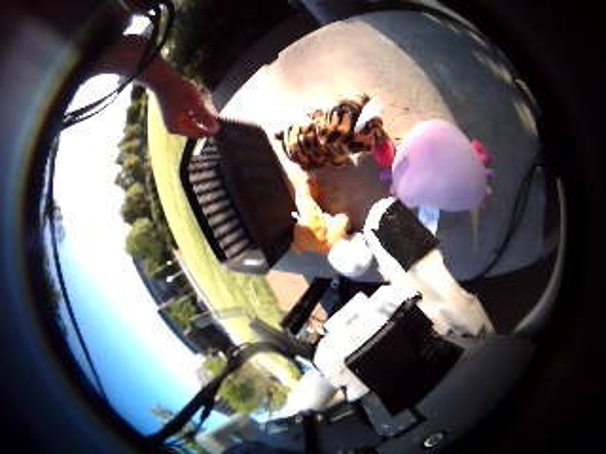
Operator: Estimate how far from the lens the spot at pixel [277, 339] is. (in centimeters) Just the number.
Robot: 36.5
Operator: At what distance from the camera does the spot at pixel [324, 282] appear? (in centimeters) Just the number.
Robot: 52.1
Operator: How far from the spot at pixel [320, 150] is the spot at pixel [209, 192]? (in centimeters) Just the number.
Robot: 40.6
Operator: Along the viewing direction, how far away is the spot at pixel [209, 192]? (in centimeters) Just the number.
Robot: 42.5
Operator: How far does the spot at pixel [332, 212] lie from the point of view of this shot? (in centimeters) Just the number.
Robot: 29.7
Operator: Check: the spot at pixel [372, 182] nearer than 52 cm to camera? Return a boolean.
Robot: true
